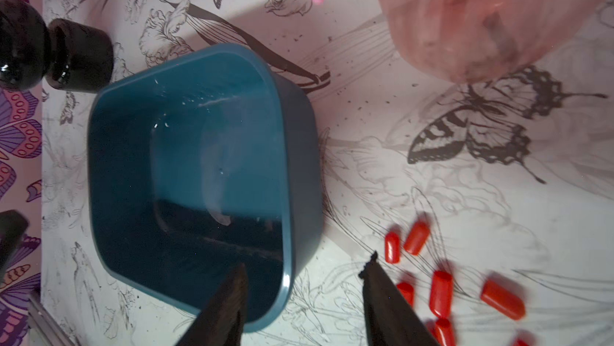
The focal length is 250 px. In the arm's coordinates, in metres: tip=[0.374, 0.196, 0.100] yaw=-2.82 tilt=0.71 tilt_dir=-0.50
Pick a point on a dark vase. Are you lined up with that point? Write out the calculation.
Dark vase: pixel (21, 51)
Going straight down, the gripper lands at: (371, 218)
Gap right in the picture ≈ -0.373 m
Gap up in the picture ≈ 0.144 m
Picture right, in the arm's axes = (cos(yaw), sin(yaw)) = (cos(-2.82), sin(-2.82)) = (-0.949, -0.316)
Picture up, in the arm's axes = (-sin(yaw), cos(yaw)) = (0.316, -0.949)
Move = gap right * picture right + gap up * picture up = -0.373 * (-0.949, -0.316) + 0.144 * (0.316, -0.949) = (0.399, -0.019) m
New position = tip + move = (0.374, 0.196) + (0.399, -0.019) = (0.773, 0.177) m
Distance to move = sqrt(0.399^2 + (-0.019)^2) = 0.399 m
Lined up (within 0.02 m)? 0.399 >= 0.02, so no
